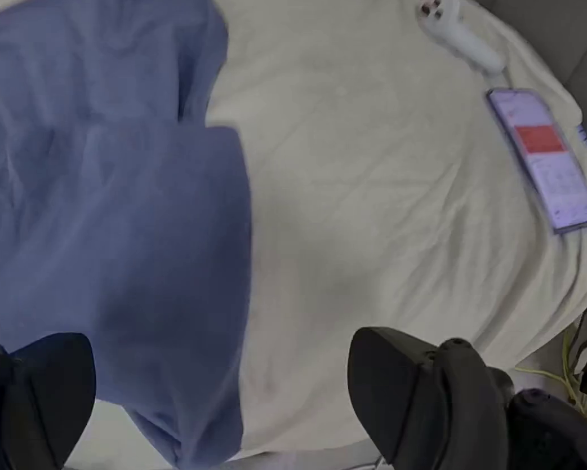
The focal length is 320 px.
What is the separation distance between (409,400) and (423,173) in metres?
0.188

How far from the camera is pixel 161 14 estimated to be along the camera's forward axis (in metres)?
0.261

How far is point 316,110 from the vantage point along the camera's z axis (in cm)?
23.8

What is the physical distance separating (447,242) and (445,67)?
0.676 ft

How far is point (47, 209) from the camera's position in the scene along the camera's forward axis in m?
0.166

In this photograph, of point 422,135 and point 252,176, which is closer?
point 252,176

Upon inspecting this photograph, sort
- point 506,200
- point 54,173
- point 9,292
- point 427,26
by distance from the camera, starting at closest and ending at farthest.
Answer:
1. point 9,292
2. point 54,173
3. point 506,200
4. point 427,26

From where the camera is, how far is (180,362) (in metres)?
0.153

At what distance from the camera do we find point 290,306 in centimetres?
18.0

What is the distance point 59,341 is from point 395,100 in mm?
284

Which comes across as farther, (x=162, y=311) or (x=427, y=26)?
(x=427, y=26)

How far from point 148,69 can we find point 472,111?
11.96 inches

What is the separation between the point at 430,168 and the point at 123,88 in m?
0.252

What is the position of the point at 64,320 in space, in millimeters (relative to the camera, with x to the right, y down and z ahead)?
(-126, 54, 147)

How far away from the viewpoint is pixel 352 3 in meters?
0.315

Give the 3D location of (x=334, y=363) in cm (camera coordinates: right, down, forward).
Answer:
(2.5, 7.2, 17.3)

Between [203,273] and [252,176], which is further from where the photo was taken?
[252,176]

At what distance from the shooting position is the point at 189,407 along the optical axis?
14.4cm

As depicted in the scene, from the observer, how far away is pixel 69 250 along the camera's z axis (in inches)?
6.30

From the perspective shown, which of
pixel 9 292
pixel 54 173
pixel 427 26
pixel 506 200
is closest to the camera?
pixel 9 292

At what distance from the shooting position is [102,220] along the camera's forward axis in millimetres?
170

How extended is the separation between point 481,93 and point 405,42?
100 mm

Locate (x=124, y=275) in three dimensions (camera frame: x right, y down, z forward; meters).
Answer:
(-0.093, 0.025, 0.162)
